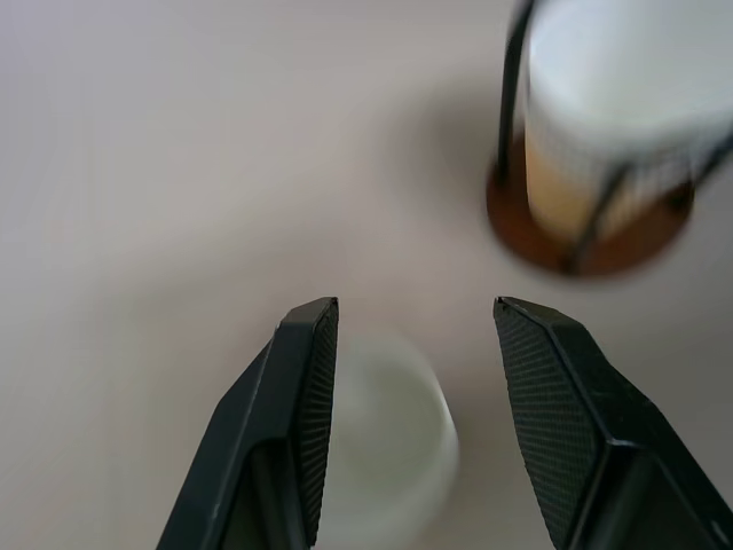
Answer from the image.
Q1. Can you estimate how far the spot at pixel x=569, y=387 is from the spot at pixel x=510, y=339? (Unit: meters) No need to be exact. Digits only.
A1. 0.03

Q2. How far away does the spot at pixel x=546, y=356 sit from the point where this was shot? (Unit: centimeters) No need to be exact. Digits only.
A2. 7

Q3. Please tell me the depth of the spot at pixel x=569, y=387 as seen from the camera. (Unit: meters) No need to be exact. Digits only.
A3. 0.06

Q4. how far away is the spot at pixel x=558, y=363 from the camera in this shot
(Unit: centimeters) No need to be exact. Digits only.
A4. 7

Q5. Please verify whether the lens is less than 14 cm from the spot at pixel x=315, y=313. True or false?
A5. true

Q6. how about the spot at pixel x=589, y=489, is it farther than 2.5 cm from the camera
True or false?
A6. true

